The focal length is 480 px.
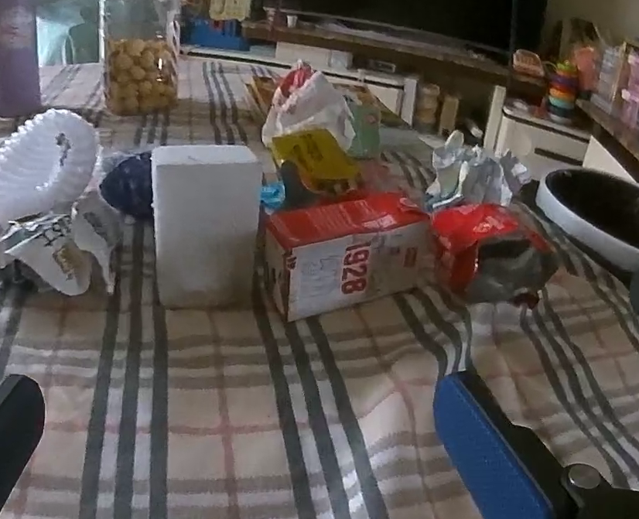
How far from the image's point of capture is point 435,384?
0.234 metres

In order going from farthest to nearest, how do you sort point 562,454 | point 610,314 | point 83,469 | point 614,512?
point 610,314 → point 562,454 → point 83,469 → point 614,512

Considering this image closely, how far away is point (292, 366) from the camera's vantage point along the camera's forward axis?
0.236 metres

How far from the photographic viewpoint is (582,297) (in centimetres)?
30.9

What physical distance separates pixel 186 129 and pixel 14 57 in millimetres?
245

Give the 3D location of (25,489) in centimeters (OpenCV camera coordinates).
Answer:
(-11.2, 9.4, 15.1)

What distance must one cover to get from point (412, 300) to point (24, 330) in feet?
0.731

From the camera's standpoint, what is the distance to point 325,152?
370 millimetres

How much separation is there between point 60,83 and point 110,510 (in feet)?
2.271

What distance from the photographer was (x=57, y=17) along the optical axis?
4.989 feet

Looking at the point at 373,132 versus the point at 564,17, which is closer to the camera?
the point at 373,132

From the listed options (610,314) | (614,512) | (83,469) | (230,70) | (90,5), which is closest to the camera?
(614,512)

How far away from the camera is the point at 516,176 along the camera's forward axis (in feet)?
1.039

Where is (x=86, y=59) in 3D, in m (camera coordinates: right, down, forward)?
(-0.848, -0.751, 1.560)

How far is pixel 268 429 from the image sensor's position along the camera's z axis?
0.662ft

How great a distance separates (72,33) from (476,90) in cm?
163.6

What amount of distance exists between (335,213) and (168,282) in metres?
0.101

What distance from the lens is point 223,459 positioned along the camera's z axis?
0.610 feet

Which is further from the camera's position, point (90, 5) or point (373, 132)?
point (90, 5)

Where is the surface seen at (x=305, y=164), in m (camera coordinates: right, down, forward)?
(-0.010, -0.070, 0.356)

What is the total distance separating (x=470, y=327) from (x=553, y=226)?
17.5 centimetres

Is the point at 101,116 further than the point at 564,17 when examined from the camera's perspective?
No

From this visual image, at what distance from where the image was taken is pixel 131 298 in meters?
0.258
